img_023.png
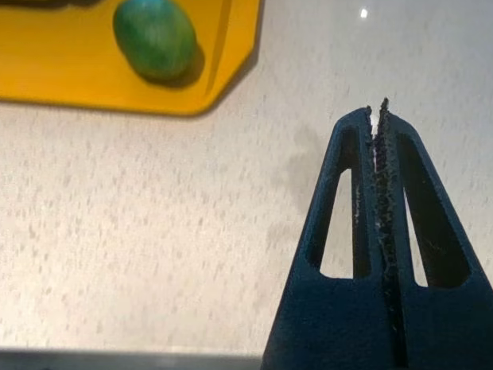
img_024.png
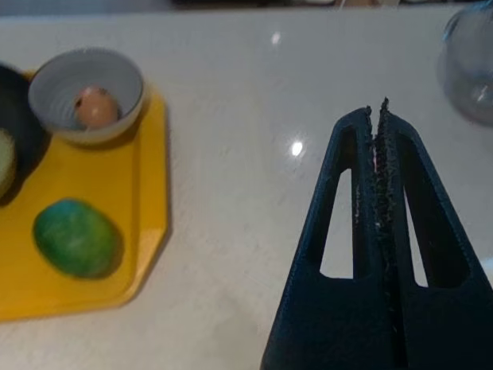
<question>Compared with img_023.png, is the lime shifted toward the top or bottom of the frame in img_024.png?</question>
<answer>bottom</answer>
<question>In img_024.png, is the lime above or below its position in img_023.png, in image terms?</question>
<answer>below</answer>
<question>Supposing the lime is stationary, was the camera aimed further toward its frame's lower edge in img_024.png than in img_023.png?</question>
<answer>no</answer>
